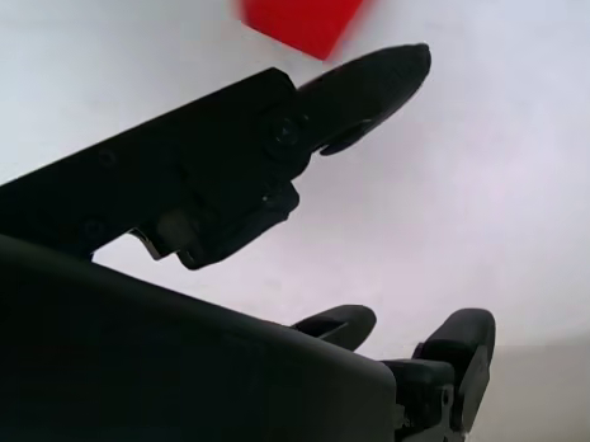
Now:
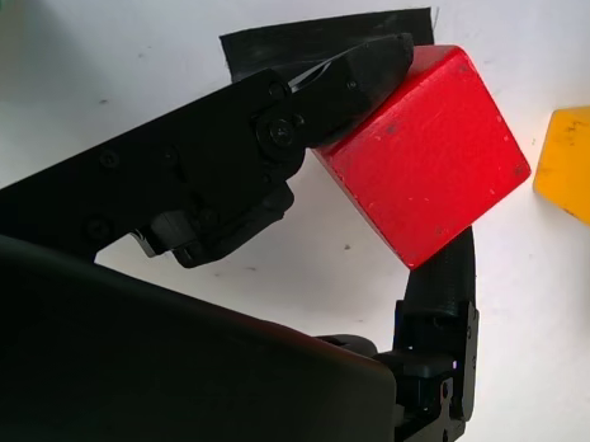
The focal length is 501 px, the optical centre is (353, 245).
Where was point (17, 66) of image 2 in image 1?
out of view
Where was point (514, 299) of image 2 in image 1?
out of view
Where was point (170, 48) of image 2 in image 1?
out of view
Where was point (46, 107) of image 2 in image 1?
out of view
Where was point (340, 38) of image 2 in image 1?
out of view
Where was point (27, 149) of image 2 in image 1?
out of view
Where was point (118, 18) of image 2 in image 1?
out of view
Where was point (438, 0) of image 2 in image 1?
out of view
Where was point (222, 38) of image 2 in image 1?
out of view
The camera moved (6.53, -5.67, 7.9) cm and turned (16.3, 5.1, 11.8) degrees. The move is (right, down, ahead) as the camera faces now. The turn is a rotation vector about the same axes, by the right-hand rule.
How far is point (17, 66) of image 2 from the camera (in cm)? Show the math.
Same point in image 1: out of view, so can't triangulate
Depth by eye: about 15.9 cm
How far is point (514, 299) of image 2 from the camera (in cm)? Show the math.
Same point in image 1: out of view, so can't triangulate
Depth by eye: about 34.7 cm
